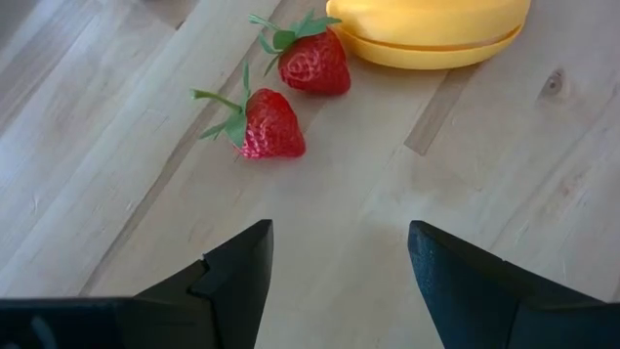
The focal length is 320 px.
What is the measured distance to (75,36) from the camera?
0.17 metres

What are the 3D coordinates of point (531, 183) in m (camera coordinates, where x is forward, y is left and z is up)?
(0.151, -0.108, -0.004)

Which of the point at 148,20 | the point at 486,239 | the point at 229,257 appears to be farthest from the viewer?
the point at 148,20

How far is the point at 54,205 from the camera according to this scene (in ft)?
0.52

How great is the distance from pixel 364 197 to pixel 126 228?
0.388 feet

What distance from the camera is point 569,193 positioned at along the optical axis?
0.491ft

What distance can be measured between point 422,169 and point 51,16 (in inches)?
8.38

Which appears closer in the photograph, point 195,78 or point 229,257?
point 229,257

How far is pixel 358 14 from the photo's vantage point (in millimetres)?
139

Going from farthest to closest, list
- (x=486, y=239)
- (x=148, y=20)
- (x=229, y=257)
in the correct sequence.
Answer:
(x=148, y=20) → (x=486, y=239) → (x=229, y=257)

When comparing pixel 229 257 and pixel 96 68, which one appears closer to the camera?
pixel 229 257

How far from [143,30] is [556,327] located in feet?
0.67

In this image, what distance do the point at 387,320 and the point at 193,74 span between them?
0.15 m

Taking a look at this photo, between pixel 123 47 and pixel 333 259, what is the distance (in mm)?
155

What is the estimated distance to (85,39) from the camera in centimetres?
17.0

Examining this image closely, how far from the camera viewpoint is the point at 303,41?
13.6 centimetres

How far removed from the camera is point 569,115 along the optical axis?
0.507 ft

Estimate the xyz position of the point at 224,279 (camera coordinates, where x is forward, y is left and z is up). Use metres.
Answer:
(0.065, 0.018, -0.021)

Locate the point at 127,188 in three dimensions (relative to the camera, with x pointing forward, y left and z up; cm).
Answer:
(15.8, 9.2, -0.7)

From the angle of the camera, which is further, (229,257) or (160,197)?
(160,197)

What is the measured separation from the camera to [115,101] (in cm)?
16.5

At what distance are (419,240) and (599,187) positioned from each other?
12.0cm

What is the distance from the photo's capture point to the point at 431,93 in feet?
0.52
